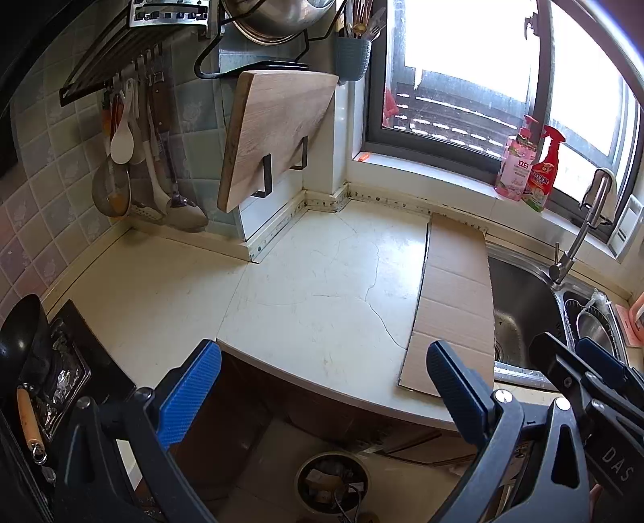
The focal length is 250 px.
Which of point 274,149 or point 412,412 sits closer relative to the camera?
point 412,412

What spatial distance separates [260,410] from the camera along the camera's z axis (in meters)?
0.74

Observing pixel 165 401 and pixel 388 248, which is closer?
pixel 165 401

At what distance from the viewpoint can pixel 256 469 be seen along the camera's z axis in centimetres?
75.7

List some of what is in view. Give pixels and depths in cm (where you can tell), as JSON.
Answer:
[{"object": "pan", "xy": [20, 338]}, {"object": "bin", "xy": [332, 479], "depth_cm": 66.0}]

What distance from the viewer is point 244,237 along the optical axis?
1.610ft

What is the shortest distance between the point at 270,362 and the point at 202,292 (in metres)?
0.21

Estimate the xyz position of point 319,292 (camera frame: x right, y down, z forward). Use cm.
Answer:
(-0.3, 3.6, 45.5)

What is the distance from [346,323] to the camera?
0.41m

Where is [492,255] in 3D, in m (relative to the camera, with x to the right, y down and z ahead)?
(0.473, -0.048, 0.566)

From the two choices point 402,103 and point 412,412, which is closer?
point 412,412

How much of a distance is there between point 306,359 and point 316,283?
0.513ft

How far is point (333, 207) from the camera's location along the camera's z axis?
655 mm

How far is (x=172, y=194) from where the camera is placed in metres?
0.43

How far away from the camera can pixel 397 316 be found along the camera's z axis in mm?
414

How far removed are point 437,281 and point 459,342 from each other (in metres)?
0.14

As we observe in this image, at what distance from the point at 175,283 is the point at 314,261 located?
0.30 meters

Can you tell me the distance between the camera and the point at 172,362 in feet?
1.11
